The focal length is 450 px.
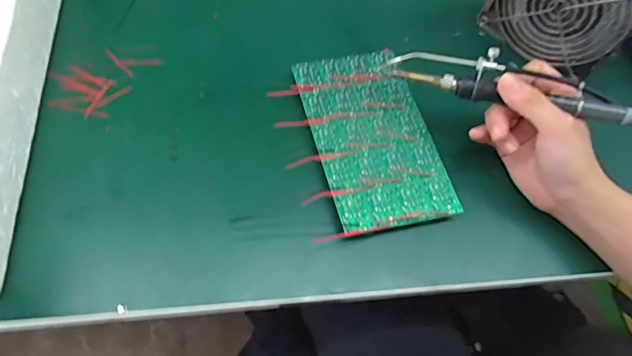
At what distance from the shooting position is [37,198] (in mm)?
344

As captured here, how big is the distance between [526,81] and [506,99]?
0.068 feet

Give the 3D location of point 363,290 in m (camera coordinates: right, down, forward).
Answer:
(0.035, 0.089, 0.360)

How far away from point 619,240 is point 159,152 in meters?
0.37

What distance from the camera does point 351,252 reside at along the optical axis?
368 millimetres

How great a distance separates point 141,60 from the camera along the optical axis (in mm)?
426

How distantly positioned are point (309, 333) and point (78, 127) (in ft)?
1.03

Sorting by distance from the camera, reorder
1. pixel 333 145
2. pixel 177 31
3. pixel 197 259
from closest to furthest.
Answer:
1. pixel 197 259
2. pixel 333 145
3. pixel 177 31

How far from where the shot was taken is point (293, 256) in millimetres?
361

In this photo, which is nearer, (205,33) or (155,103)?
(155,103)

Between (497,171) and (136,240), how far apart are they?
31.9 centimetres

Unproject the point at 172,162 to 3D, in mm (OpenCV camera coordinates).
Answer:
(-128, -14, 377)

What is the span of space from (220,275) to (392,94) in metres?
0.23

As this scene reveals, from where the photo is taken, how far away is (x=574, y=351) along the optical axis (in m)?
1.07

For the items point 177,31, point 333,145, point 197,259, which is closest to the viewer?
point 197,259

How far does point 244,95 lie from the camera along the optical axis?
1.329 feet

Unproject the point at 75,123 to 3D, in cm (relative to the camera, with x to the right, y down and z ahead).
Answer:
(-21.9, -4.9, 37.8)

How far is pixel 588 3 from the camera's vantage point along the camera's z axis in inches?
16.70

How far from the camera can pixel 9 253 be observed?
320 millimetres

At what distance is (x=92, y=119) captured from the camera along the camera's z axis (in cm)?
38.3

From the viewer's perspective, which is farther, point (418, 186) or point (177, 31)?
point (177, 31)

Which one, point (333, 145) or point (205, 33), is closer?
point (333, 145)

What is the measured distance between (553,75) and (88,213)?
1.293 ft
